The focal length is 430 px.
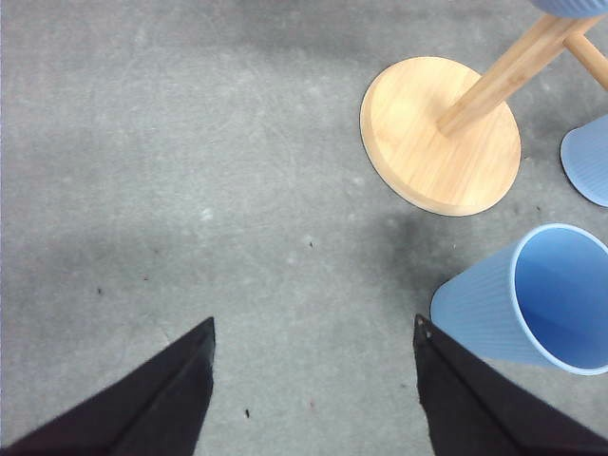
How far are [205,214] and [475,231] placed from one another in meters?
0.225

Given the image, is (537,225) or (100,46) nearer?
(100,46)

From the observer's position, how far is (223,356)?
29.0 cm

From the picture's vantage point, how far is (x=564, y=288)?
0.286 metres

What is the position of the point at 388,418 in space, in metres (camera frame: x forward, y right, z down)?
(0.305, 0.050, 0.134)

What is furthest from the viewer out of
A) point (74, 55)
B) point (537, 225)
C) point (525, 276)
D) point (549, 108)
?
point (549, 108)

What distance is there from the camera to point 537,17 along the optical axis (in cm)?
47.3

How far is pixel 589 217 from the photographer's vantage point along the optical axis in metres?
0.408

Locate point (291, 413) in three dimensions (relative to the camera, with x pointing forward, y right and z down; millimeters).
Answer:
(290, -17, 125)

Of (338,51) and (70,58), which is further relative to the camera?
(338,51)

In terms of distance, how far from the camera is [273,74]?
1.202 ft

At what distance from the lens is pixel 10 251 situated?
0.909ft

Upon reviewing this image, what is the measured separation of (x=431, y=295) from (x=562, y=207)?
0.548 ft

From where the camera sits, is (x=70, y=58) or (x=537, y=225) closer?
(x=70, y=58)

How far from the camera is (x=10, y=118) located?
0.990 ft

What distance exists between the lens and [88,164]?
0.306m

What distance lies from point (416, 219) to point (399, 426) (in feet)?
0.518

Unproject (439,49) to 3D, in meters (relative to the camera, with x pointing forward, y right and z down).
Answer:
(0.423, 0.120, -0.173)

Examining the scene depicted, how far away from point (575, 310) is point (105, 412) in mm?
288

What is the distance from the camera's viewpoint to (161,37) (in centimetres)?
35.0

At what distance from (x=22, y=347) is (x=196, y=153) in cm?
16.9

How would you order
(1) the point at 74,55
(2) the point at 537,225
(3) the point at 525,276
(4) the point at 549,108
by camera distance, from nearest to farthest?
(3) the point at 525,276, (1) the point at 74,55, (2) the point at 537,225, (4) the point at 549,108

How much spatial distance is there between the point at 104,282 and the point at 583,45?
328 mm
